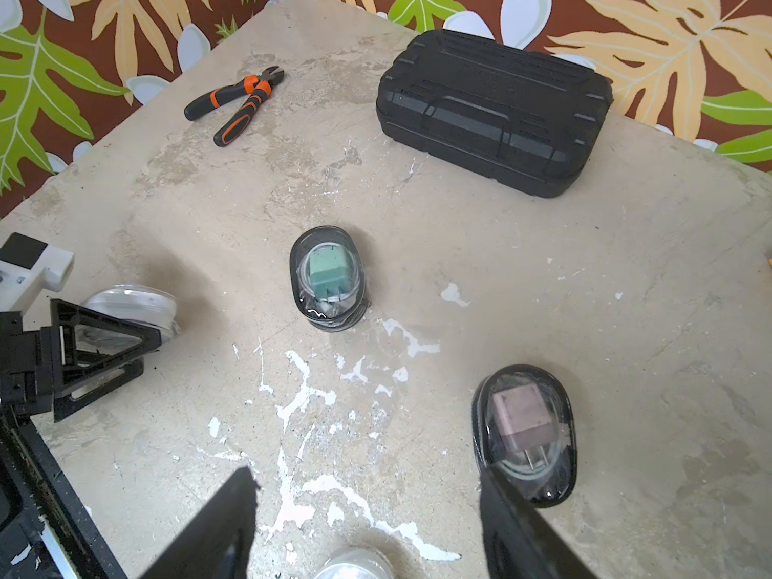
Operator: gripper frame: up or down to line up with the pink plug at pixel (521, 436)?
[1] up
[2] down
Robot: [2]
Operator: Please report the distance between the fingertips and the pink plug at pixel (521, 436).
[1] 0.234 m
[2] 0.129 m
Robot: [1]
